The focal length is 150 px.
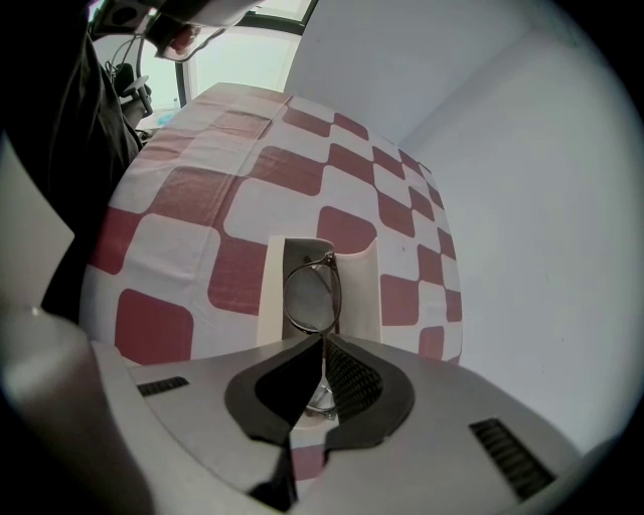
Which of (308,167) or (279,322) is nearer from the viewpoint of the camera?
(279,322)

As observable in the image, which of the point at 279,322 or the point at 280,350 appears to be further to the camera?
the point at 279,322

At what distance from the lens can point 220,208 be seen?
0.13m

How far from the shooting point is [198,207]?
121 mm

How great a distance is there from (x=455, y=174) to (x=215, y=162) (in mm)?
1154

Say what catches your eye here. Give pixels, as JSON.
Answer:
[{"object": "round wire-framed glasses", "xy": [311, 296]}, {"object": "white glasses case", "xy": [270, 292]}]

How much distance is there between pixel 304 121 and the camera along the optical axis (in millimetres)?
213

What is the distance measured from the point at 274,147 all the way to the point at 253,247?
145 millimetres

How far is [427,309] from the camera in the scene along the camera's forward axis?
21.0cm

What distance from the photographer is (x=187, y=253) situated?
4.28 inches

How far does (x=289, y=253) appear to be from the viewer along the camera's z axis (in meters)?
0.14

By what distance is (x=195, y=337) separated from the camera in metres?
0.10

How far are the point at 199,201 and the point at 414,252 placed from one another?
0.968ft

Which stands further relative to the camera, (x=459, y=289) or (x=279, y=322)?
(x=459, y=289)

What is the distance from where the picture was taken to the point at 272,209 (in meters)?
0.15

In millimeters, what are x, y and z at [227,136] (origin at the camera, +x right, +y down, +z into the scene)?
(-128, -162, 150)

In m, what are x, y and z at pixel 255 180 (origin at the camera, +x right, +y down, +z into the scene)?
(-0.077, -0.087, 0.151)

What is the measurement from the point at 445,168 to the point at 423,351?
1114 millimetres
